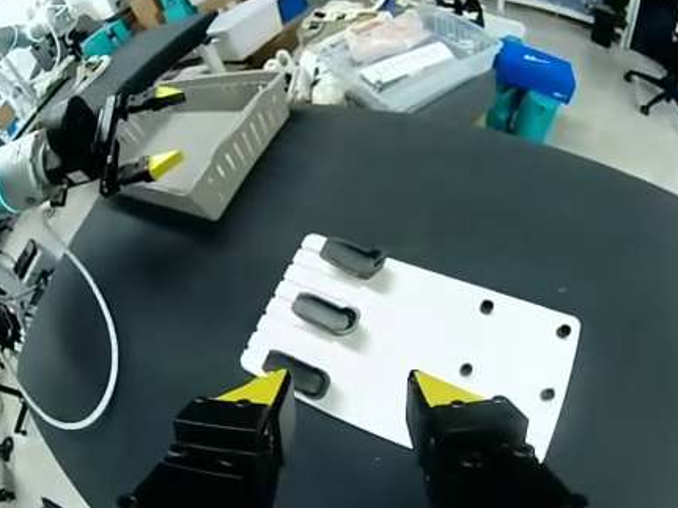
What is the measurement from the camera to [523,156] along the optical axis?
1.186ft

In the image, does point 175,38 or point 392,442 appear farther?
point 175,38

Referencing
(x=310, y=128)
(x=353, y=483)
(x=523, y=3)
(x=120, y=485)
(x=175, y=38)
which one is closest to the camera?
(x=353, y=483)

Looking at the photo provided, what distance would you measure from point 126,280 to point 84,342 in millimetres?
125

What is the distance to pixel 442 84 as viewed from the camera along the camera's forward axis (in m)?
0.60

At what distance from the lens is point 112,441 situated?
0.981ft

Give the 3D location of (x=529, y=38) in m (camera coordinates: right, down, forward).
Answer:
(1.375, -1.578, 1.750)

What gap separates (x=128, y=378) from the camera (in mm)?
336

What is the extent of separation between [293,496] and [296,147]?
430 millimetres

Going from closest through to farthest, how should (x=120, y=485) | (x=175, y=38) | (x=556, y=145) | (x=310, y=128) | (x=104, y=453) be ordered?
(x=120, y=485) < (x=104, y=453) < (x=310, y=128) < (x=175, y=38) < (x=556, y=145)

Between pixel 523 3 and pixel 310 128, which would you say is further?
pixel 523 3

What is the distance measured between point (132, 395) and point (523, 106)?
144.1 cm

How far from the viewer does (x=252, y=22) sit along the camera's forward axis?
134.5 cm

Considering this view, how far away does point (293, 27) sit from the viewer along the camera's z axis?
4.772 feet

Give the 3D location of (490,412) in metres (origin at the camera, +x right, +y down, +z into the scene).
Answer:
(0.042, 0.045, 0.078)

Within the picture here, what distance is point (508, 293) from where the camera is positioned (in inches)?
11.43

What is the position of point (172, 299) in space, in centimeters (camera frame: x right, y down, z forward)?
(-20.8, 5.7, 37.5)

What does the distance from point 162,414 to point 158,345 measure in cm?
8.5

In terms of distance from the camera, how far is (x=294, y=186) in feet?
1.37

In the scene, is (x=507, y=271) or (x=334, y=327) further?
(x=507, y=271)

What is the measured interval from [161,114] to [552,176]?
2.335ft

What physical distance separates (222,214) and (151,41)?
1313mm

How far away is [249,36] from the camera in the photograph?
137.7 cm
